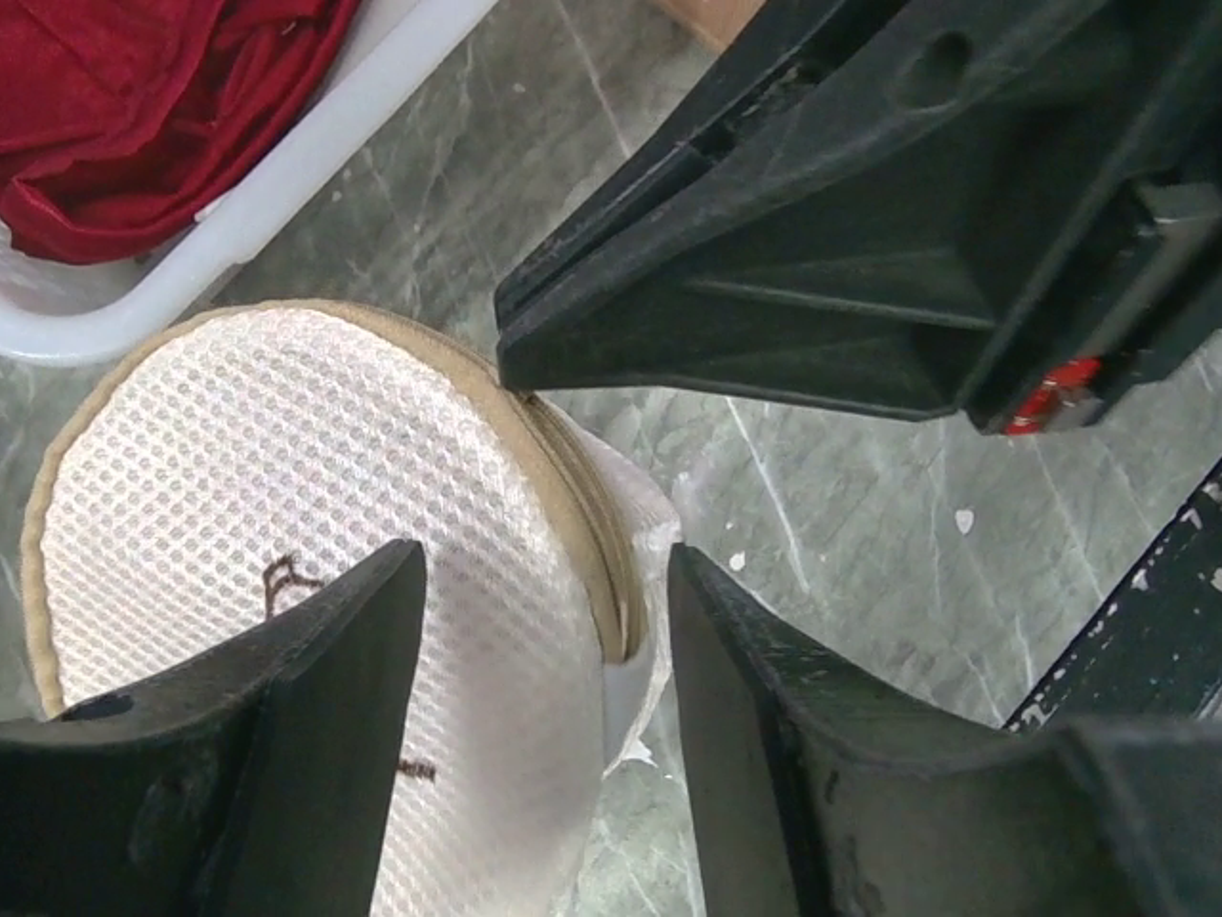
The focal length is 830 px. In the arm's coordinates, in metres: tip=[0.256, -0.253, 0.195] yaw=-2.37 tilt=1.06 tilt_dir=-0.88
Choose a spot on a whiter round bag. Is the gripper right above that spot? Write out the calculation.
Whiter round bag: at (302, 434)
Going straight down, the gripper lands at: (544, 560)
Offset right in the image ≈ -0.048 m
Offset up in the image ≈ 0.026 m
Image right, in the arm's axes = (cos(yaw), sin(yaw)) = (cos(-2.37), sin(-2.37)) = (-0.717, -0.697)
Image up, in the arm's axes = (-sin(yaw), cos(yaw)) = (0.697, -0.717)
Move = offset right × image right + offset up × image up = -0.048 × (-0.717, -0.697) + 0.026 × (0.697, -0.717) = (0.053, 0.015) m
Target = tip + move = (0.256, -0.253) + (0.053, 0.015) = (0.309, -0.238) m
Length of the move = √(0.053² + 0.015²) = 0.055 m
Lined up (within 0.02 m)? 0.055 ≥ 0.02, so no
